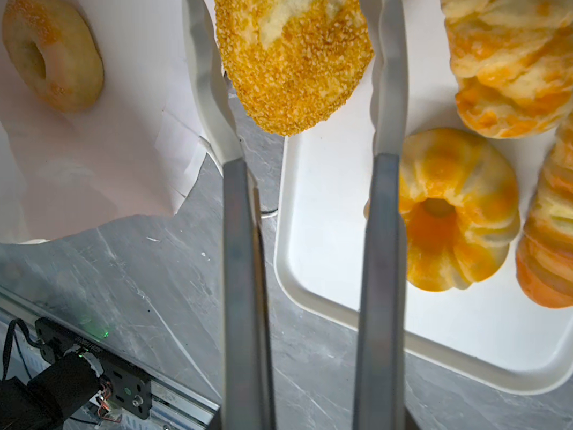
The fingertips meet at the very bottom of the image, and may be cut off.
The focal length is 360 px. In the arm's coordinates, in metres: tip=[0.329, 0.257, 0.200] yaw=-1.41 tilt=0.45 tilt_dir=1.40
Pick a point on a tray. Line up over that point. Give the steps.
Tray: at (467, 326)
Going straight down, the gripper lands at: (405, 226)
Gap right in the image ≈ 0.044 m
Gap up in the image ≈ -0.082 m
Image right, in the arm's axes = (cos(yaw), sin(yaw)) = (cos(-1.41), sin(-1.41)) = (0.160, -0.987)
Image up, in the arm's axes = (-sin(yaw), cos(yaw)) = (0.987, 0.160)
Move = gap right · image right + gap up · image up = 0.044 · (0.160, -0.987) + (-0.082) · (0.987, 0.160) = (-0.074, -0.057) m
Goal = tip + move = (0.329, 0.257) + (-0.074, -0.057) = (0.255, 0.200) m
Distance to move = √((-0.074)² + (-0.057)²) = 0.093 m
Lined up before moving (within 0.02 m)? 0.093 ≥ 0.02, so no
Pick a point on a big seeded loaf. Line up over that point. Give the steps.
Big seeded loaf: at (289, 14)
Going straight down, the gripper lands at: (405, 226)
Gap right in the image ≈ -0.057 m
Gap up in the image ≈ 0.106 m
Image right, in the arm's axes = (cos(yaw), sin(yaw)) = (cos(-1.41), sin(-1.41)) = (0.160, -0.987)
Image up, in the arm's axes = (-sin(yaw), cos(yaw)) = (0.987, 0.160)
Move = gap right · image right + gap up · image up = -0.057 · (0.160, -0.987) + 0.106 · (0.987, 0.160) = (0.096, 0.073) m
Goal = tip + move = (0.329, 0.257) + (0.096, 0.073) = (0.425, 0.330) m
Distance to move = √(0.096² + 0.073²) = 0.121 m
Lined up before moving (within 0.02 m)? 0.121 ≥ 0.02, so no
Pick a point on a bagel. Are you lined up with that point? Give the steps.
Bagel: at (53, 50)
Going straight down, the gripper lands at: (405, 226)
Gap right in the image ≈ -0.286 m
Gap up in the image ≈ 0.101 m
Image right, in the arm's axes = (cos(yaw), sin(yaw)) = (cos(-1.41), sin(-1.41)) = (0.160, -0.987)
Image up, in the arm's axes = (-sin(yaw), cos(yaw)) = (0.987, 0.160)
Move = gap right · image right + gap up · image up = -0.286 · (0.160, -0.987) + 0.101 · (0.987, 0.160) = (0.054, 0.298) m
Goal = tip + move = (0.329, 0.257) + (0.054, 0.298) = (0.383, 0.555) m
Distance to move = √(0.054² + 0.298²) = 0.303 m
Lined up (within 0.02 m)? 0.303 ≥ 0.02, so no
